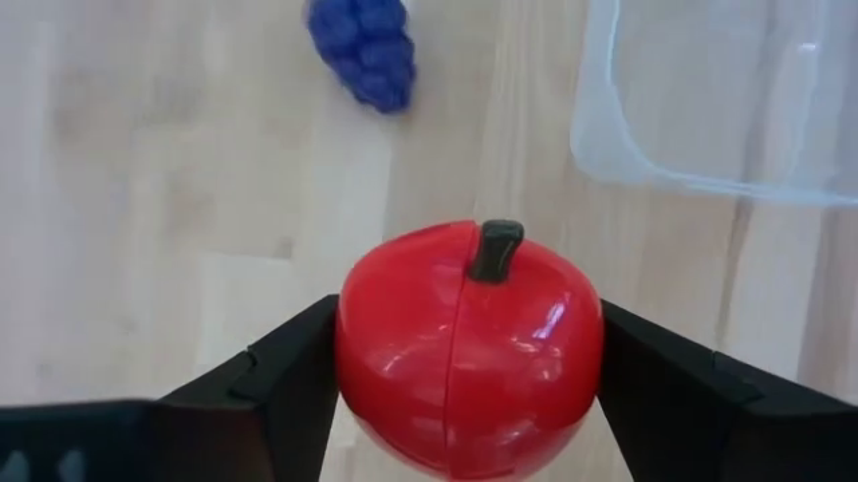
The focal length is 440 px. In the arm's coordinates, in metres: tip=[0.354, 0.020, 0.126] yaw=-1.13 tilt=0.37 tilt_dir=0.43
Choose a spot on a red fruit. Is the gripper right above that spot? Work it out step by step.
Red fruit: at (469, 316)
Where the gripper would land: (472, 320)
Error right in the image ≈ -0.003 m
Error up in the image ≈ 0.005 m
Image right, in the arm's axes = (cos(yaw), sin(yaw)) = (cos(-1.13), sin(-1.13)) = (0.427, -0.904)
Image up, in the arm's axes = (-sin(yaw), cos(yaw)) = (0.904, 0.427)
Move = error right × image right + error up × image up = -0.003 × (0.427, -0.904) + 0.005 × (0.904, 0.427) = (0.003, 0.005) m
Goal = tip + move = (0.354, 0.020) + (0.003, 0.005) = (0.357, 0.025) m
Length of the move = √(0.003² + 0.005²) = 0.006 m
Lined up (within 0.02 m)? 0.006 < 0.02, so yes
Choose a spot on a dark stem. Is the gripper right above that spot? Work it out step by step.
Dark stem: at (502, 233)
Where the gripper would land: (472, 320)
Error right in the image ≈ 0.003 m
Error up in the image ≈ 0.020 m
Image right, in the arm's axes = (cos(yaw), sin(yaw)) = (cos(-1.13), sin(-1.13)) = (0.427, -0.904)
Image up, in the arm's axes = (-sin(yaw), cos(yaw)) = (0.904, 0.427)
Move = error right × image right + error up × image up = 0.003 × (0.427, -0.904) + 0.020 × (0.904, 0.427) = (0.019, 0.006) m
Goal = tip + move = (0.354, 0.020) + (0.019, 0.006) = (0.373, 0.026) m
Length of the move = √(0.019² + 0.006²) = 0.01992 m
Lined up (within 0.02 m)? 0.01992 < 0.02, so yes
